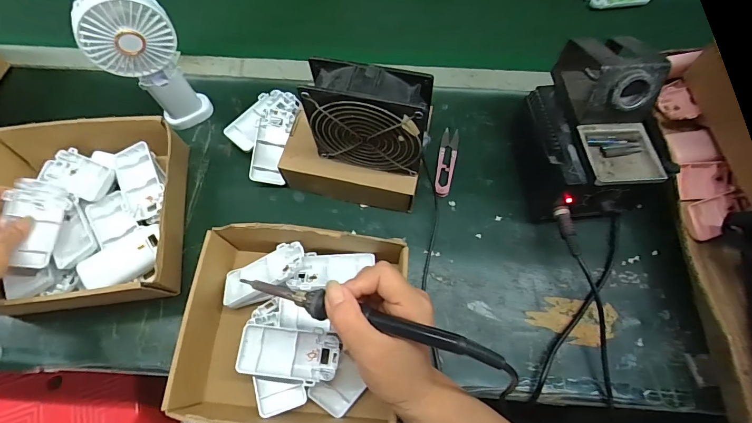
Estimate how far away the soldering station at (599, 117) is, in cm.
42.2
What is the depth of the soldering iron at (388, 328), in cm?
27.4
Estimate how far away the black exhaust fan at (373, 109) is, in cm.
38.3
